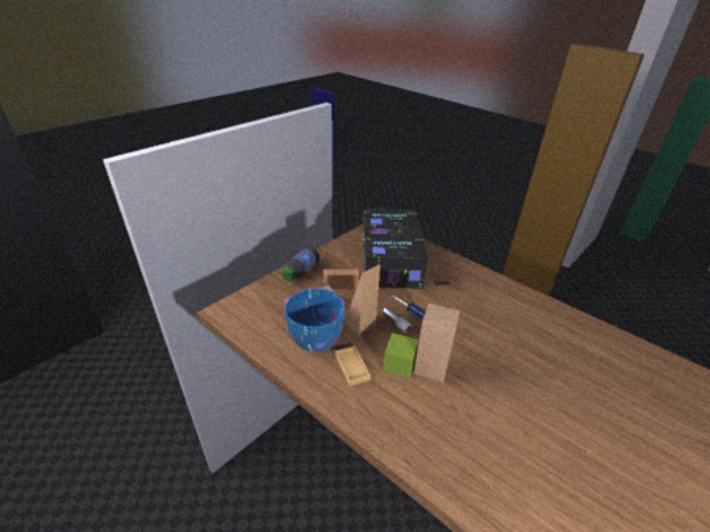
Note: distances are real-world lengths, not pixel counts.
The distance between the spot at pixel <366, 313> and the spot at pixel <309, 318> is 124 mm.
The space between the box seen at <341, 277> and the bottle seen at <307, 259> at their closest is 46 mm.
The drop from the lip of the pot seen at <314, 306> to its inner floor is 71 mm.
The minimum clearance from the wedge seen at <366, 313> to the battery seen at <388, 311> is 27 mm.
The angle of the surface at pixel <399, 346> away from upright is 90 degrees.
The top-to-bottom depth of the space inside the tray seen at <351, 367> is 8 mm.
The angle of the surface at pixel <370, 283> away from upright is 0 degrees.
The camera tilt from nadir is 55 degrees.
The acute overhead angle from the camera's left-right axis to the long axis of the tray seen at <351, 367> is 70 degrees.
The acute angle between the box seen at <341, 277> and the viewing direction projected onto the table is 88 degrees.
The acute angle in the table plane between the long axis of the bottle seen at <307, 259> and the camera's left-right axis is 61 degrees.
